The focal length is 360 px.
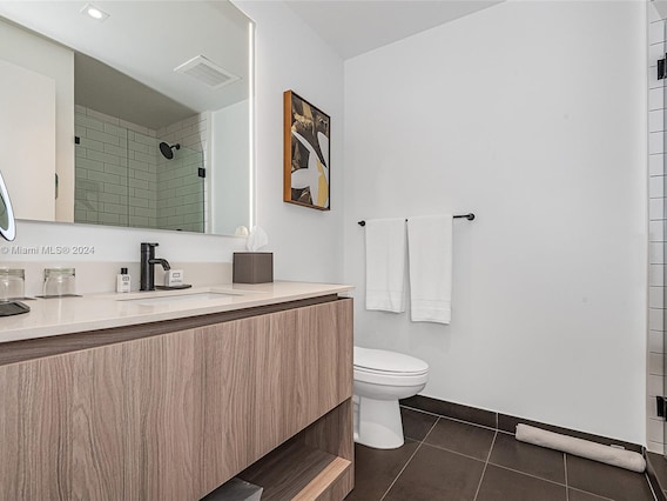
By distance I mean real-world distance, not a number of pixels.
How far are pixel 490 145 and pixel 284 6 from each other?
141 centimetres

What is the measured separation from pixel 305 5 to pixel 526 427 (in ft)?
8.44

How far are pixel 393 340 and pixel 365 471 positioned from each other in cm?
88

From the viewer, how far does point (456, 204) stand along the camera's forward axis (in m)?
2.17

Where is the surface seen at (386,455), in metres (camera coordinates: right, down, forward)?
(0.25, 0.96, 1.72)

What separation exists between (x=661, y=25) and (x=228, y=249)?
7.17 ft

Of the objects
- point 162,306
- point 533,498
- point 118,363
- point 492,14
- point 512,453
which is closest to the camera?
point 118,363

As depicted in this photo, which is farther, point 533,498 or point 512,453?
point 512,453

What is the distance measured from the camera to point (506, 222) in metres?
2.03

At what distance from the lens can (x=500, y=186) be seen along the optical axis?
80.6 inches

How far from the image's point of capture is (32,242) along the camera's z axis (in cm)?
103

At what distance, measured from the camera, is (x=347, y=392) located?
1.46 metres

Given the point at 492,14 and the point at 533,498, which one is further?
the point at 492,14

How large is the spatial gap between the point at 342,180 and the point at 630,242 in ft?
5.33

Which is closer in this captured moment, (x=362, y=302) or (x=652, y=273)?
(x=652, y=273)

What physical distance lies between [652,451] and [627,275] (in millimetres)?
767

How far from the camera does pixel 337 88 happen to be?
256 centimetres

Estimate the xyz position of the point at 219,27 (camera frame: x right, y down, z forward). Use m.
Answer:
(-0.54, -1.04, 1.67)

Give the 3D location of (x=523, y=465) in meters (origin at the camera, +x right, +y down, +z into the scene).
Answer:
(0.85, 0.96, 1.67)

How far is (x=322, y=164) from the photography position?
231cm

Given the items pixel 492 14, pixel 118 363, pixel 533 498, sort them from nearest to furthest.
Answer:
pixel 118 363 < pixel 533 498 < pixel 492 14

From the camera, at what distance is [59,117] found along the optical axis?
111 centimetres

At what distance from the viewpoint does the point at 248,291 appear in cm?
133
